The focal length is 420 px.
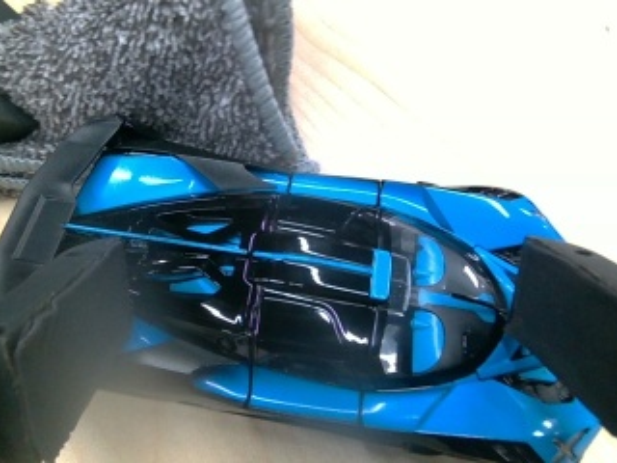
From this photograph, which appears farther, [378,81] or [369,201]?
[378,81]

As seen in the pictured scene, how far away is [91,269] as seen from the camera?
0.221 feet

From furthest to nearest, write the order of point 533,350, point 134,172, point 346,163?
point 346,163, point 134,172, point 533,350

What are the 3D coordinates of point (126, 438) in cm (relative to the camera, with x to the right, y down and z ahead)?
(-4.8, 5.5, 10.7)

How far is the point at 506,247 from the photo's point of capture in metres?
0.11

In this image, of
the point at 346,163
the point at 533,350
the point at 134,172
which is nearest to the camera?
the point at 533,350

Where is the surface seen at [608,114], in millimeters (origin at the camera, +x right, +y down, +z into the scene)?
(110, -43, 160)

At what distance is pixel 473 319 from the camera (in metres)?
0.10

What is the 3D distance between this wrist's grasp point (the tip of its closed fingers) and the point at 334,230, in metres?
0.02

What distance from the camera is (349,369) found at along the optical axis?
9.0cm

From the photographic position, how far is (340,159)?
148 mm

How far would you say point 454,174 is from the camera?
146mm

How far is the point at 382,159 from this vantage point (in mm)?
148

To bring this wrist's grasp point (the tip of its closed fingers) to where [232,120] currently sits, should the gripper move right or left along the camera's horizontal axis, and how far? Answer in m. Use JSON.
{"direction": "left", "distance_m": 0.023}

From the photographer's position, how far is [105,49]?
101 mm

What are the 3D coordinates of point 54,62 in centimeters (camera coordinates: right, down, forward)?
(-6.5, -4.3, 10.3)

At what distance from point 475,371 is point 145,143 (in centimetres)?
10.1

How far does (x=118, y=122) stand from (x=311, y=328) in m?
0.08

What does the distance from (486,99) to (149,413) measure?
0.16 metres

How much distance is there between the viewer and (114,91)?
0.11m

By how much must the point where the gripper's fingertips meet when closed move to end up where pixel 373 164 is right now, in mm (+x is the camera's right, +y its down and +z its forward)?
(20, -29, 34)

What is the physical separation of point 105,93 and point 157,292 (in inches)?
2.17

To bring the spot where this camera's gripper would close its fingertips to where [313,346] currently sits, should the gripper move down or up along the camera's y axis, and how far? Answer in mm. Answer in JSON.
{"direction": "down", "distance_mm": 18}

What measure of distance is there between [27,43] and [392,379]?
121 mm

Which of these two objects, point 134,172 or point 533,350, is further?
point 134,172

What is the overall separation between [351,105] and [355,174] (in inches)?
1.23
